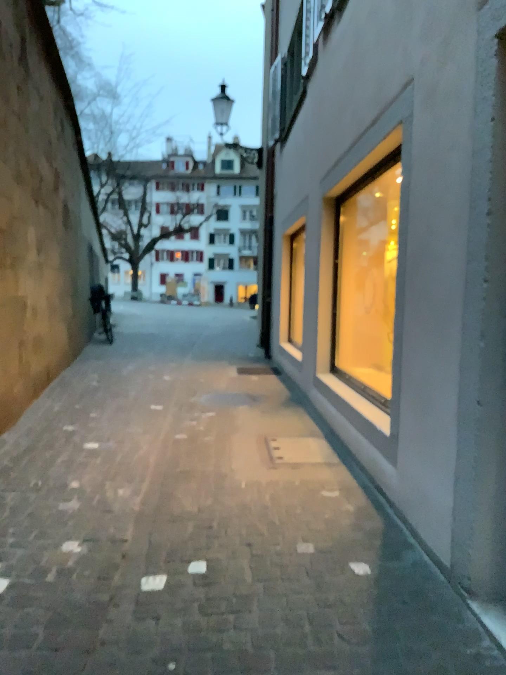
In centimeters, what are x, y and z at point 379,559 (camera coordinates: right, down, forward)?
(55, 99, 247)

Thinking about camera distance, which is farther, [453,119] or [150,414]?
[150,414]

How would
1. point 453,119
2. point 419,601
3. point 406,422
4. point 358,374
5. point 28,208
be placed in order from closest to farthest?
point 419,601, point 453,119, point 406,422, point 358,374, point 28,208

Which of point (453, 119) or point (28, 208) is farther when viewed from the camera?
point (28, 208)

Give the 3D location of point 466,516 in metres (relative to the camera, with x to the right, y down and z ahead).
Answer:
(0.81, 0.71, 2.14)

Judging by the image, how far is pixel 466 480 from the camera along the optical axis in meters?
2.15

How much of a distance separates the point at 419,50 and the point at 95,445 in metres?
3.18

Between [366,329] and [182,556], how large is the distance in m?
2.52

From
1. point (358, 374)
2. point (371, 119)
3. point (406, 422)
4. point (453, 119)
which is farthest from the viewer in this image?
point (358, 374)

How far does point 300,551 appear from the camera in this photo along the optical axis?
8.40 ft

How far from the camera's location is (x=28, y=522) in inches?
111

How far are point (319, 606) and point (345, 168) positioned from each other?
10.3ft

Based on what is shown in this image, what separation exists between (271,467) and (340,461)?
506 mm

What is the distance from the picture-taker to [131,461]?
3764 millimetres

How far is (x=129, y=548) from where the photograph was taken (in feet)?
8.52

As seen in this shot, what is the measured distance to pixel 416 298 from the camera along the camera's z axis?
2.70 metres

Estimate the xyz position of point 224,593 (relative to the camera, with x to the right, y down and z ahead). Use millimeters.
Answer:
(-110, 1033, 2227)

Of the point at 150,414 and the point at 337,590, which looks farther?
the point at 150,414

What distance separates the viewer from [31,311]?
4.98 meters

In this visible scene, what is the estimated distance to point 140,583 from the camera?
2311mm

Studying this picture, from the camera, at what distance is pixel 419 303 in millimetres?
2672

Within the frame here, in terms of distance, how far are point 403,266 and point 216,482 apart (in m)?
1.68

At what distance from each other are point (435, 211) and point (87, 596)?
7.06 feet
